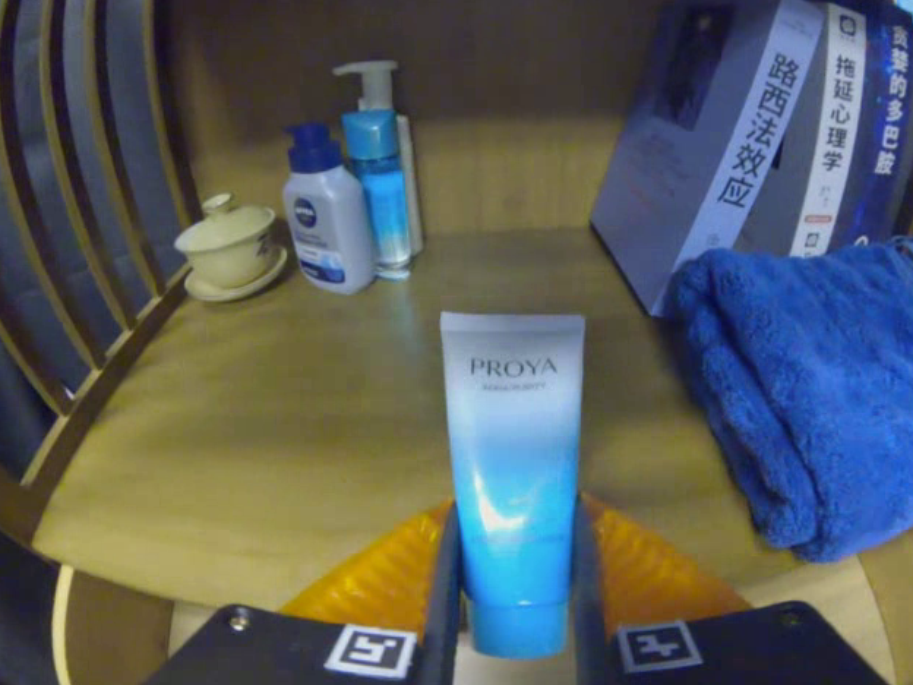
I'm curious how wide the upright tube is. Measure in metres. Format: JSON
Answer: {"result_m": 0.034}
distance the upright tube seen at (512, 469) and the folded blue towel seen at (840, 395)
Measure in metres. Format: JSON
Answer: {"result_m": 0.132}
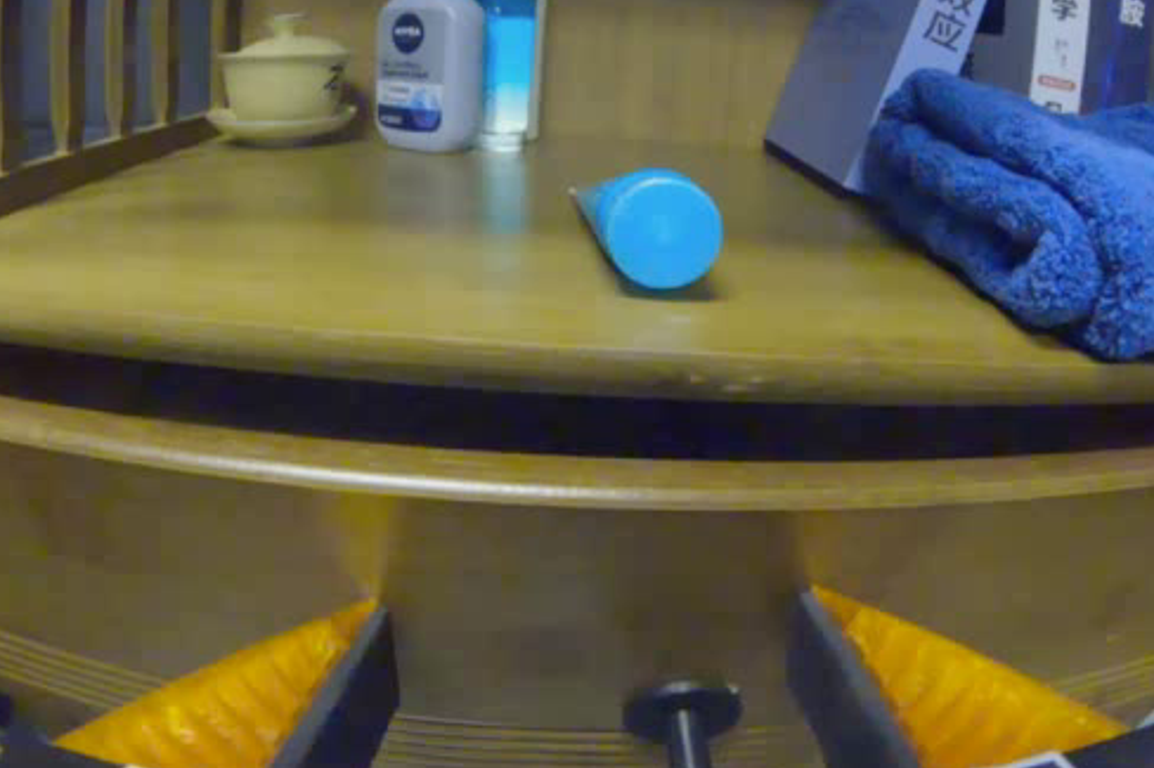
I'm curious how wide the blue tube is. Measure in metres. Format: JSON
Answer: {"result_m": 0.034}
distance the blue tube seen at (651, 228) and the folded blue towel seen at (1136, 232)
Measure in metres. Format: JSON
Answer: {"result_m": 0.132}
